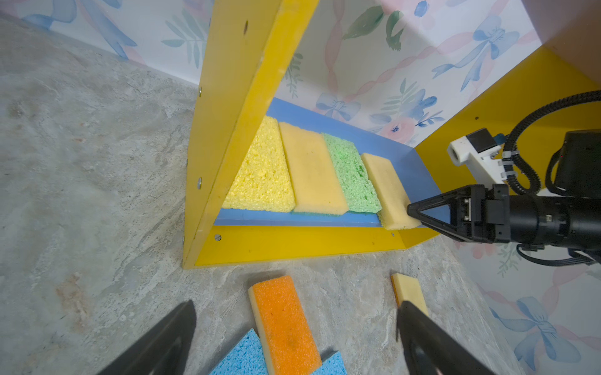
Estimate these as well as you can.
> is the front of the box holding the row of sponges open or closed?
open at the front
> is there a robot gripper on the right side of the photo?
yes, a black gripper reaches in from the right.
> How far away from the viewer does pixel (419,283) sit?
Approximately 47.4 centimetres.
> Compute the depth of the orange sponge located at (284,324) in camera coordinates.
The orange sponge located at (284,324) sits about 27.8 centimetres away.
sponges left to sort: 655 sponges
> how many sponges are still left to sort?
there are 655 sponges left to sort.
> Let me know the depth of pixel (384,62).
Close to 53.6 centimetres.
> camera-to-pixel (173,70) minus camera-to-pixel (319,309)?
My estimate is 11.6 centimetres.
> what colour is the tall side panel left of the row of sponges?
yellow
